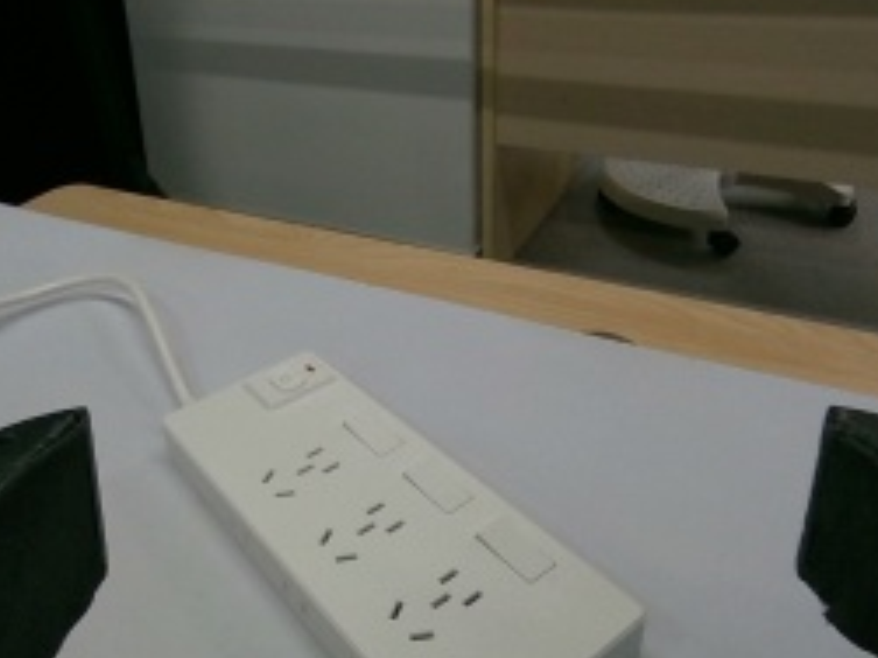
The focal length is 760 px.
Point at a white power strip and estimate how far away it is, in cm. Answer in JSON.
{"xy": [470, 621], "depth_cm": 25.6}
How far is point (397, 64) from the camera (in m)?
1.509
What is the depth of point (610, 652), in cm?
24.7
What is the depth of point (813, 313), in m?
1.569
